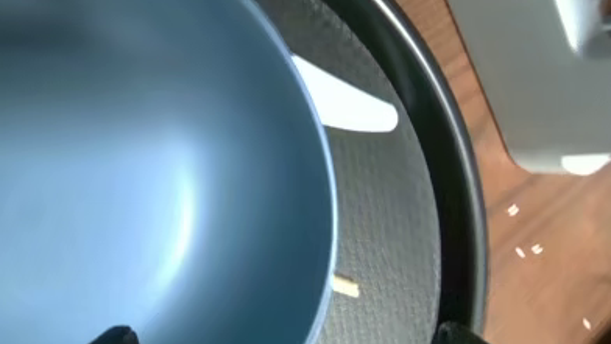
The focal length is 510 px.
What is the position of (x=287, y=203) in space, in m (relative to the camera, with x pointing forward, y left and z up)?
(0.190, 0.007, -0.012)

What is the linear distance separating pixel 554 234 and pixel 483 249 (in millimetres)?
87

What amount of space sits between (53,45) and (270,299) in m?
0.124

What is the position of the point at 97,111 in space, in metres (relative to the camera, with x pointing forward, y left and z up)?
(0.193, 0.080, 0.023)

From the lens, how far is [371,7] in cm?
22.4

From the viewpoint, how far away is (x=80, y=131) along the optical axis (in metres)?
0.191

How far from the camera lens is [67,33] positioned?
0.181m

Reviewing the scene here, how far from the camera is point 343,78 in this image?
0.773ft

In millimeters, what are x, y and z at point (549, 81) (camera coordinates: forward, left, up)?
(239, -114, 42)

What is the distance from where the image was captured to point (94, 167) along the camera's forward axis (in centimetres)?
19.5

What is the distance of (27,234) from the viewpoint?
18.8cm

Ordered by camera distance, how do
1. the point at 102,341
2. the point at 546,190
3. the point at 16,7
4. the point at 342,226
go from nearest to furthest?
the point at 102,341
the point at 16,7
the point at 342,226
the point at 546,190

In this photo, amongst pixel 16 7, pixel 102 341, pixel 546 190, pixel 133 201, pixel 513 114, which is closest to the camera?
pixel 102 341

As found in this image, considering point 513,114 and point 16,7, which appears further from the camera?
point 513,114

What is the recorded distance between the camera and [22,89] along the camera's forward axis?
7.14 inches

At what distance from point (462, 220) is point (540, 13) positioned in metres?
0.102

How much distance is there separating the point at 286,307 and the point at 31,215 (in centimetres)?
10.2

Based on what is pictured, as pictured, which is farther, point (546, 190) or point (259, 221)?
point (546, 190)

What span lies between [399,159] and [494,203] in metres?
0.076

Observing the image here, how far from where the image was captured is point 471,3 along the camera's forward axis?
24.9 cm

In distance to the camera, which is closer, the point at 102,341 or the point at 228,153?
the point at 102,341

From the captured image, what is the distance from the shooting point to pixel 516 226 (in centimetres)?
30.0

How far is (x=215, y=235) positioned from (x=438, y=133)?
118mm
